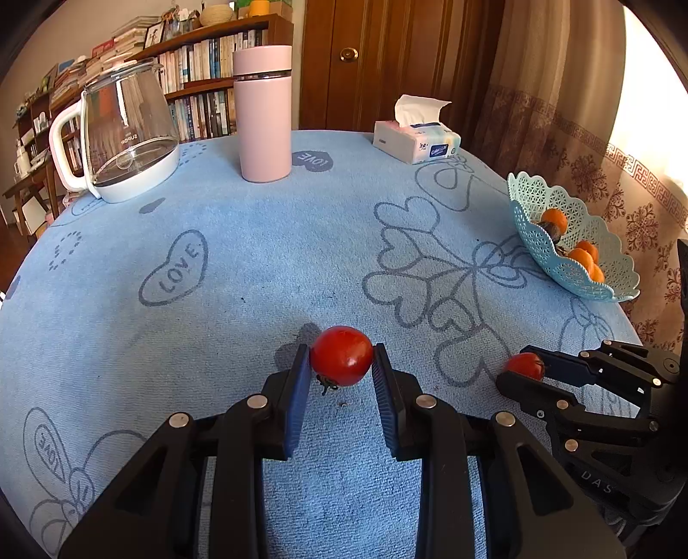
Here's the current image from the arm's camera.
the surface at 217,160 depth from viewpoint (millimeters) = 323
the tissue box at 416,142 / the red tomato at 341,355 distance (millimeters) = 339
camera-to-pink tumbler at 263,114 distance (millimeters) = 228
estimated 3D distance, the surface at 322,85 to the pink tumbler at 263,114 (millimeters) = 969
